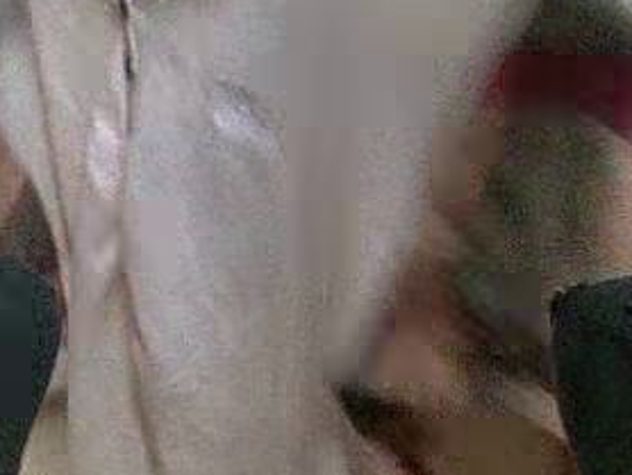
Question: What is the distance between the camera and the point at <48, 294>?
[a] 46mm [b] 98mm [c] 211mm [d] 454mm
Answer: b

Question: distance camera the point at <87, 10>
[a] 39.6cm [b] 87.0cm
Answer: a

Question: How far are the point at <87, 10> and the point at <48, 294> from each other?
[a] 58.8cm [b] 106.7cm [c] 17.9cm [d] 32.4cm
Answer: d

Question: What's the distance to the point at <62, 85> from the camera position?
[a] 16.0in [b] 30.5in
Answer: a

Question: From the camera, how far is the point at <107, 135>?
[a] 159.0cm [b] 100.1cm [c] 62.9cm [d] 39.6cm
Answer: d

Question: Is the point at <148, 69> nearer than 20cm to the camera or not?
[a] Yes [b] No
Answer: b

